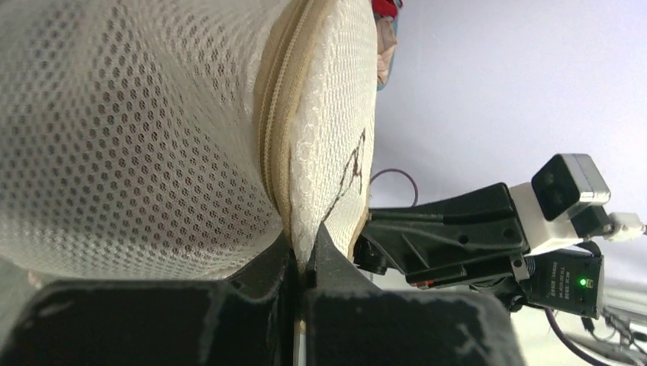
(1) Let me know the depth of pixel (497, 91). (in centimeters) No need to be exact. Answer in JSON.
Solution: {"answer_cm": 61}
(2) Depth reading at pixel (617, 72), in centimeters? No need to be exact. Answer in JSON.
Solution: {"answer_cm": 52}
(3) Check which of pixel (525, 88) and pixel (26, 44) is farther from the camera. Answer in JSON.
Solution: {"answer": "pixel (525, 88)"}
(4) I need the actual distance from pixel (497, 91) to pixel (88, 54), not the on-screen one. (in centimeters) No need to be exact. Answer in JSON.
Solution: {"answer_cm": 65}
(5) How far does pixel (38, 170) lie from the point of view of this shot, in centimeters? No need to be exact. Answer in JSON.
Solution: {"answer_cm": 13}
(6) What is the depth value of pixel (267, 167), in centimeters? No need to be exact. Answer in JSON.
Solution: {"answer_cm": 12}
